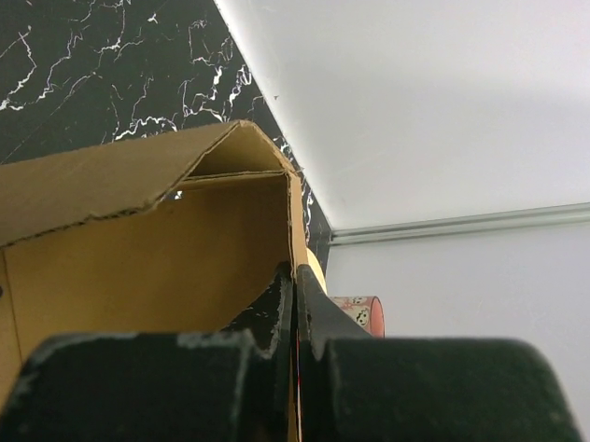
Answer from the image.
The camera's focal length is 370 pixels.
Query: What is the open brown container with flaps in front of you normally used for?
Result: Storing or shipping things
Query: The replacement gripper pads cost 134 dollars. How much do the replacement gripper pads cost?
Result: The replacement gripper pads cost 134 dollars.
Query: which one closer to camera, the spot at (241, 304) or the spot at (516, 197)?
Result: the spot at (241, 304)
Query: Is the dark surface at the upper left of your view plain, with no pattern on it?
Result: No, it has white, marble-like veins running across it.
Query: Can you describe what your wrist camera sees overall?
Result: An open cardboard box fills much of the left side, resting near a black surface with white marble-like veins. Plain white panels cover the right side, and a reddish patterned round-ended object is partly visible beyond the box. The dark jaws of your gripper reach up from the bottom of the view.
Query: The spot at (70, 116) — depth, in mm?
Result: 263 mm
